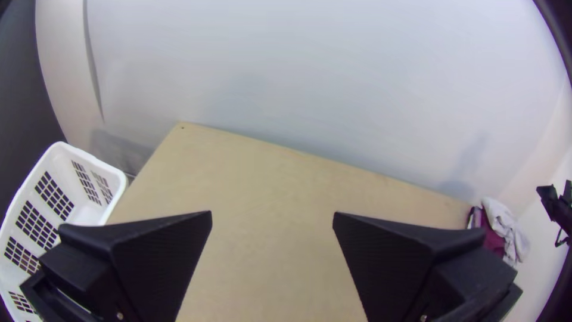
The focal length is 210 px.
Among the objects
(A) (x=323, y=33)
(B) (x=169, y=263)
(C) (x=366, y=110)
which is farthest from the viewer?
(C) (x=366, y=110)

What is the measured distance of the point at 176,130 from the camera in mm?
514

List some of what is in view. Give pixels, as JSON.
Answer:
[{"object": "white basket", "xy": [116, 185]}]

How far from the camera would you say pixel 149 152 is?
66.2 cm

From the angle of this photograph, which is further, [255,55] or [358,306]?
[255,55]

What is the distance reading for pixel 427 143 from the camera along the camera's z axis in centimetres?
47.4

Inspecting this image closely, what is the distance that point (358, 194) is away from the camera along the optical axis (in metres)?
0.47

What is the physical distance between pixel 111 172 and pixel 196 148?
22.7 cm

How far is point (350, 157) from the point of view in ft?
1.81

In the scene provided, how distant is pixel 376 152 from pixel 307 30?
0.37 m

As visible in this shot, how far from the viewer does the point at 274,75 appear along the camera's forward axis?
42.6cm

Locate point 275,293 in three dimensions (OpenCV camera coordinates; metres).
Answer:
(0.007, 0.212, 0.293)

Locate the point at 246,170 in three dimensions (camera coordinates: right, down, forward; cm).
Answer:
(-5.5, 1.3, 46.2)

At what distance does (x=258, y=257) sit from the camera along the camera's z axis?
1.091ft

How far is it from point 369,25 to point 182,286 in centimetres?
47.2

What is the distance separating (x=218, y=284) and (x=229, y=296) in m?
0.03

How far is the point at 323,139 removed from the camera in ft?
1.74

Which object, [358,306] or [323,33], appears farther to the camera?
[323,33]
